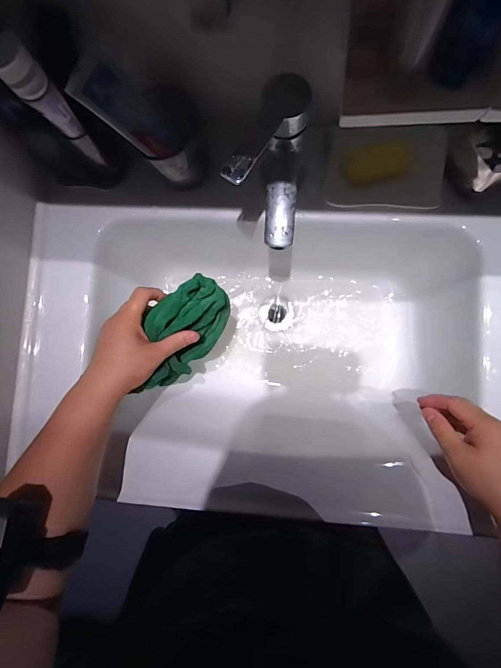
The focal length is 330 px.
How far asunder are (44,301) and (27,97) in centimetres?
23.6

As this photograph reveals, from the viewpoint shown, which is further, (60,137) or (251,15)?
(60,137)

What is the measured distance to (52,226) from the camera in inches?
17.69

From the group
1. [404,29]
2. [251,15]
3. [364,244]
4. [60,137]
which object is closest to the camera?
[404,29]

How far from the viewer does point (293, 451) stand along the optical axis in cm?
43.8

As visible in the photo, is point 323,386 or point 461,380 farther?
point 323,386

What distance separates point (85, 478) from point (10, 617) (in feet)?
0.349

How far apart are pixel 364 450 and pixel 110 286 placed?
412 mm

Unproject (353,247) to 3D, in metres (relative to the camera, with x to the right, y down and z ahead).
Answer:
(0.171, -0.143, 0.553)

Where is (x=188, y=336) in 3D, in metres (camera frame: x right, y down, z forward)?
(-0.070, 0.003, 0.379)

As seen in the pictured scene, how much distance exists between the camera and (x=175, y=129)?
1.221 ft

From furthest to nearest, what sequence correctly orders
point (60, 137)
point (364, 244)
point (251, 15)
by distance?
point (364, 244)
point (60, 137)
point (251, 15)

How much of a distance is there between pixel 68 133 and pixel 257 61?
21.4 cm

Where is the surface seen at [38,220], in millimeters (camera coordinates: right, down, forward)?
(-280, -150, 443)

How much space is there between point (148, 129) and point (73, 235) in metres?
0.190

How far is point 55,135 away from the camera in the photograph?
363 mm

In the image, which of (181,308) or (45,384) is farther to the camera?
(45,384)

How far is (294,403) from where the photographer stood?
0.517 meters

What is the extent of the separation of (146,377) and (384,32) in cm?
36.5

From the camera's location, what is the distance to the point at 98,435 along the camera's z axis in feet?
1.082

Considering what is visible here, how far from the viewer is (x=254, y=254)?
1.827 ft

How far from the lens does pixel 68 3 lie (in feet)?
0.940

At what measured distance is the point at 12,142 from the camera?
1.294 ft
